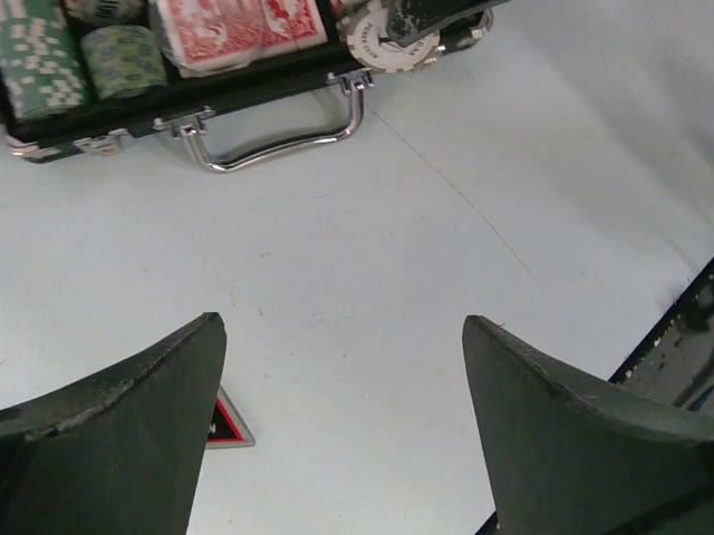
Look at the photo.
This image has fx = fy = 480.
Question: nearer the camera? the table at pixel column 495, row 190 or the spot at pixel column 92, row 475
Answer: the spot at pixel column 92, row 475

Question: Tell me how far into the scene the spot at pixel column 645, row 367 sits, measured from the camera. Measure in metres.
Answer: 0.361 m

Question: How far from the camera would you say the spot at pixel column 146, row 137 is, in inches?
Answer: 11.7 in

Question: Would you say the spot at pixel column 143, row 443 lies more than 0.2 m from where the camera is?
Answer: no

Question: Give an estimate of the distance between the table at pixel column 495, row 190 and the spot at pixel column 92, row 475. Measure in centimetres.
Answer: 31.4 cm

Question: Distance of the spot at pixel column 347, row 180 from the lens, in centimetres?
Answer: 32.1 cm

